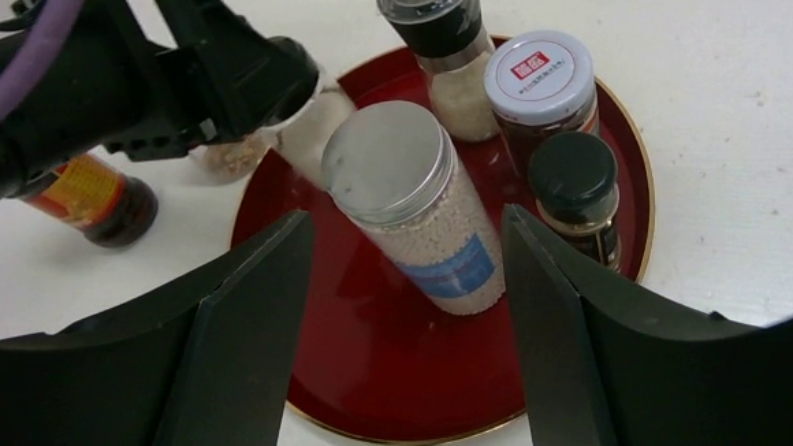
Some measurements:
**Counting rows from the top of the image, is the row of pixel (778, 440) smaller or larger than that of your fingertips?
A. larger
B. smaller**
A

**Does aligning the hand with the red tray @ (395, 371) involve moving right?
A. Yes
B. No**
B

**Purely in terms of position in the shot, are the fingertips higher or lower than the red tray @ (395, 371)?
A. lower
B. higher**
B

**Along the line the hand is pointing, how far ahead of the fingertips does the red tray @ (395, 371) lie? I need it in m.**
0.028 meters

